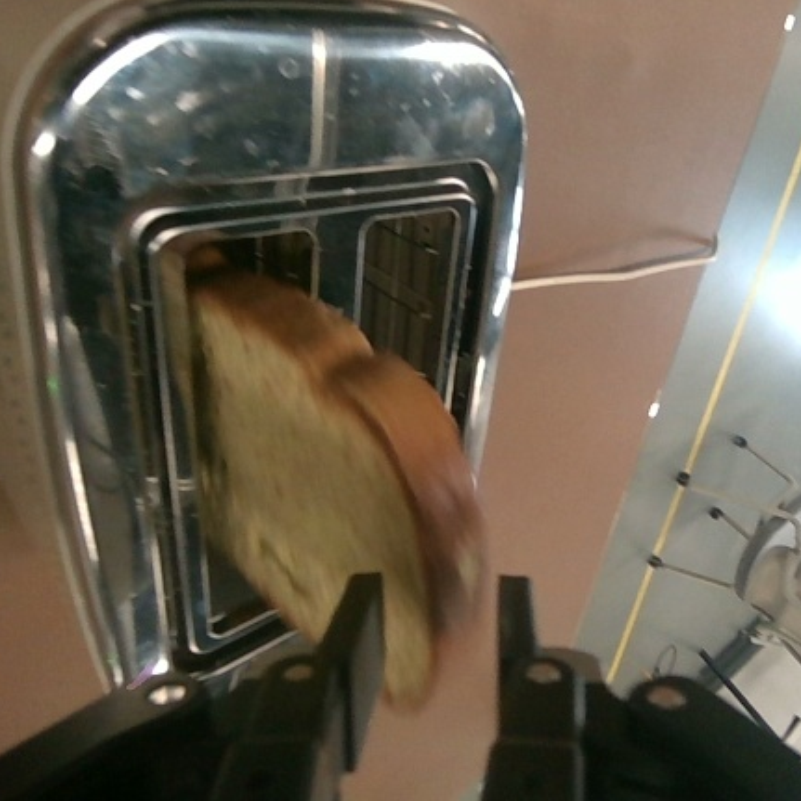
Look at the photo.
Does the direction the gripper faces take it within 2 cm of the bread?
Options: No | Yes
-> No
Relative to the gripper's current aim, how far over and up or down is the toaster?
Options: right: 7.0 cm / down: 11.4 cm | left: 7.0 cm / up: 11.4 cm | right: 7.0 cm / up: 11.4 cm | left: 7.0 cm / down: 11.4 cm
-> left: 7.0 cm / up: 11.4 cm
